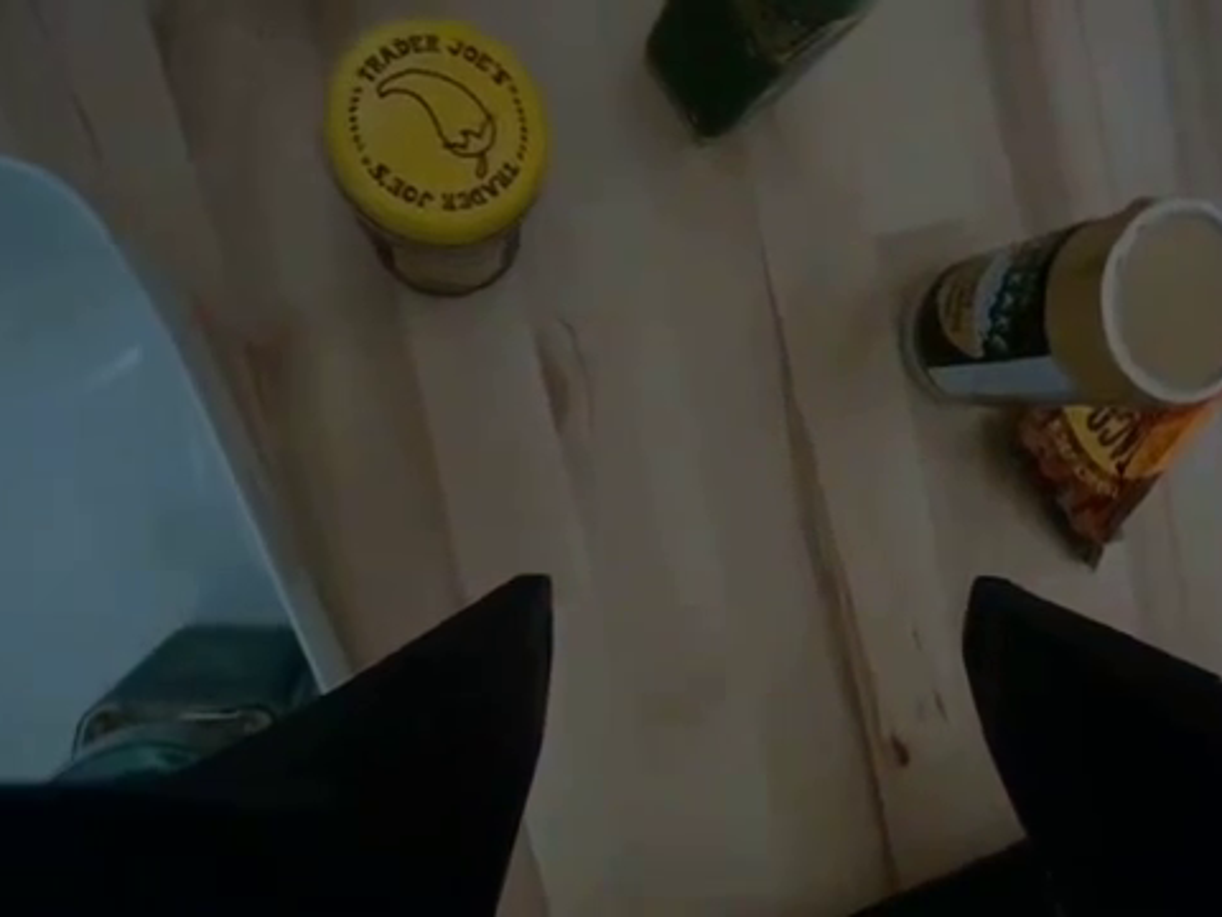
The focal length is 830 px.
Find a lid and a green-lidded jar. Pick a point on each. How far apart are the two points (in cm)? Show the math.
Lid: pixel (439, 131), depth ≈ 17.9 cm
Green-lidded jar: pixel (731, 49), depth ≈ 24.4 cm
Difference in the image plane ≈ 8.4 cm
Depth difference = 24.4 - 17.9 = 6.5 cm
Total distance = sqrt(difference in the image plane^2 + depth difference^2) = sqrt(8.4^2 + 6.5^2) = 10.6 cm
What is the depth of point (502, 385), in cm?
29.2
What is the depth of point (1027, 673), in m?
0.089
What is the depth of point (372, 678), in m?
0.075
